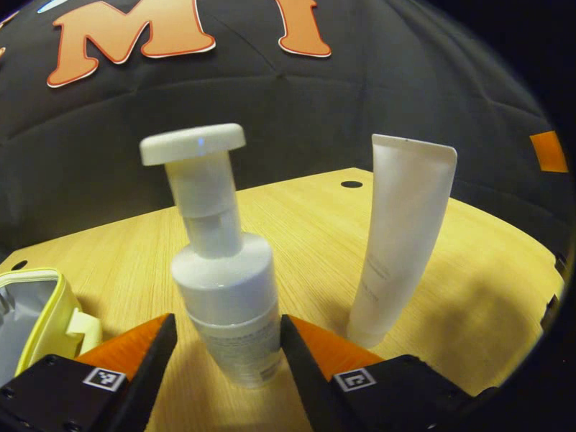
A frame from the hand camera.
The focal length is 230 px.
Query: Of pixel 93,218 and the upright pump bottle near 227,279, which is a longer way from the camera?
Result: pixel 93,218
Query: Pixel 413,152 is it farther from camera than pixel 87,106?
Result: no
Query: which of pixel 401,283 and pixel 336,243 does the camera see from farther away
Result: pixel 336,243
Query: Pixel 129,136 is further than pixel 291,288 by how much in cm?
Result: ~11.1 cm
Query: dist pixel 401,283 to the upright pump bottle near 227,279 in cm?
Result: ~11.2 cm
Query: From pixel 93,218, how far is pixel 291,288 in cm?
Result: ~49.1 cm
